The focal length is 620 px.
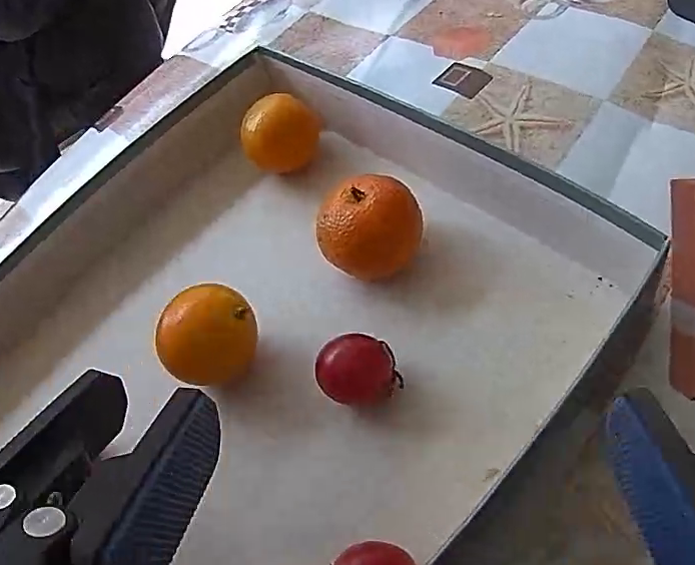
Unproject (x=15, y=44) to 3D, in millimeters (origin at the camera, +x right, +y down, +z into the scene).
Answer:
(-468, -313, 720)

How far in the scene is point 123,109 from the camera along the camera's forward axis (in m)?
0.33

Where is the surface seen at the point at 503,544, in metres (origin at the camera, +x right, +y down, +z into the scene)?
(0.044, 0.078, 0.167)

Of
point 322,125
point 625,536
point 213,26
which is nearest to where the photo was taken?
point 625,536

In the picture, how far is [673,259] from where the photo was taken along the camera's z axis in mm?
199

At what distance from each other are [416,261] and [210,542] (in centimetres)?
12.3

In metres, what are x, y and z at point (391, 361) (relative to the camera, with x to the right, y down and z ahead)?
(0.014, 0.025, 0.195)

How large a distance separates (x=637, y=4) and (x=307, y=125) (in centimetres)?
19.3

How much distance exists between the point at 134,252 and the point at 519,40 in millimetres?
213

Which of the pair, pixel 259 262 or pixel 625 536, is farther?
pixel 259 262

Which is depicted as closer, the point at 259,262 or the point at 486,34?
the point at 259,262

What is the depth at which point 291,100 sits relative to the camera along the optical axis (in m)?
0.25

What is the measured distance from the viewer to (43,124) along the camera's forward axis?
0.80m

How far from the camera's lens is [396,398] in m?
0.20

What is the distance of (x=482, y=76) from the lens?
0.909 feet

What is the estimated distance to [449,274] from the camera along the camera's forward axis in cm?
22.0

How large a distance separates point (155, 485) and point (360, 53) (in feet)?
0.89

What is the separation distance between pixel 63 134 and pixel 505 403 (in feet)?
2.75

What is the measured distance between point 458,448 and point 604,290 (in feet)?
0.24

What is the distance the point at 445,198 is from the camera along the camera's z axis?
0.24 m

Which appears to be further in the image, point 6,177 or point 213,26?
point 6,177

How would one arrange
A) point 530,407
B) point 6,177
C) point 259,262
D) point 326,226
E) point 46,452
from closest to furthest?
1. point 46,452
2. point 530,407
3. point 326,226
4. point 259,262
5. point 6,177

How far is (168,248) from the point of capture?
26.3 centimetres
